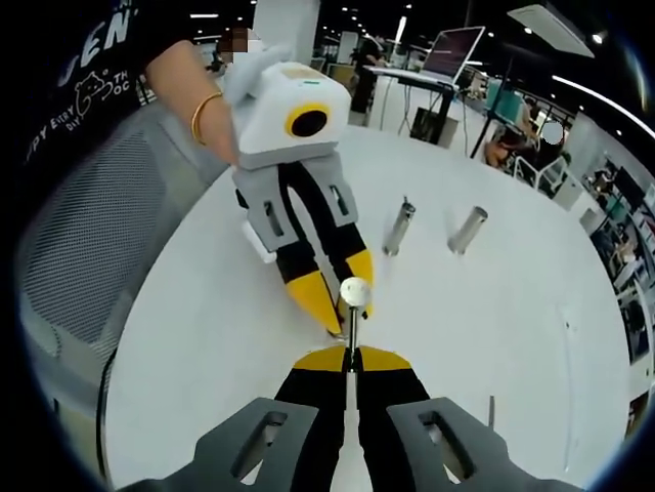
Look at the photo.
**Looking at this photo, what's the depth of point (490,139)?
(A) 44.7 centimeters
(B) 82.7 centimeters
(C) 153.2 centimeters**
(C)

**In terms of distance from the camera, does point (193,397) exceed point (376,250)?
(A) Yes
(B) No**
(B)

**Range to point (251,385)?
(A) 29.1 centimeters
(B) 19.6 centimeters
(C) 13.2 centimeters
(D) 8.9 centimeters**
(C)

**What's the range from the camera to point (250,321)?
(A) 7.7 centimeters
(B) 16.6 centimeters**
(B)

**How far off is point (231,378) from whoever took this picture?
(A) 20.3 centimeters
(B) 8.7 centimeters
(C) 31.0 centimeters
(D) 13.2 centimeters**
(D)

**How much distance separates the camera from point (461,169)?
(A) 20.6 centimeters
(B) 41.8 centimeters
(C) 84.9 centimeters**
(B)

